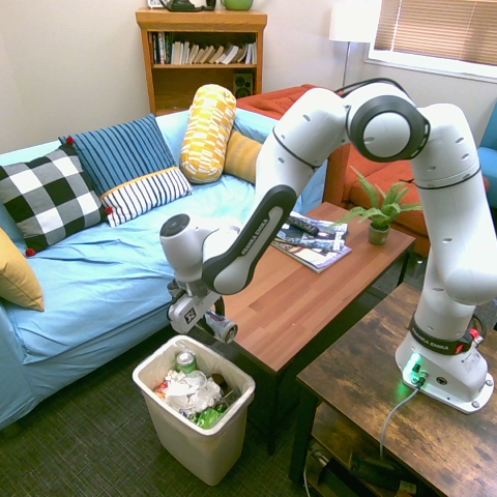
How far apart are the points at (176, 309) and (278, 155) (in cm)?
40.8
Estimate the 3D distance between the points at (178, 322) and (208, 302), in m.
0.09
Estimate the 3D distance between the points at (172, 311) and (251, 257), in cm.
24.8
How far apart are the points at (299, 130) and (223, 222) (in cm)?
26.1
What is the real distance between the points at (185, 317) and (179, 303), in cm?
3.5
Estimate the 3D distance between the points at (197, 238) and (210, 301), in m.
0.20
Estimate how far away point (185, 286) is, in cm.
90.0
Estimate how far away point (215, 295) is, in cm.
99.1
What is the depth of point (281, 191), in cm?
72.0
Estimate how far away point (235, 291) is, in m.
0.81
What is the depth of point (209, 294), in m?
0.97
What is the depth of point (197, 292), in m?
0.91
